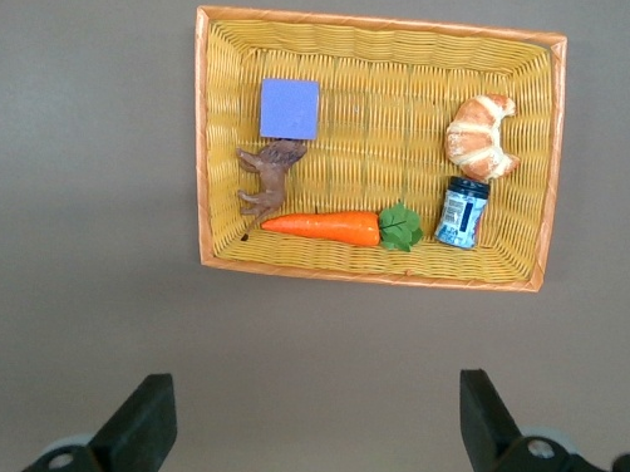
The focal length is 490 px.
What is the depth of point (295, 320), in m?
0.623
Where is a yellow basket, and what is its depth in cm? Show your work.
Location: (394, 79)
Edge pixels: (197, 137), (558, 163)
Span in pixels = sqrt((558 - 197)**2 + (163 - 137)**2) = 362 px
True span ~ 39.3 cm
Distance = focal length * true span / span in pixels = 490 * 39.3 / 362 = 53.2 cm
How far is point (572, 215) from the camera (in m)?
0.603
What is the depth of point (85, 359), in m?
0.632
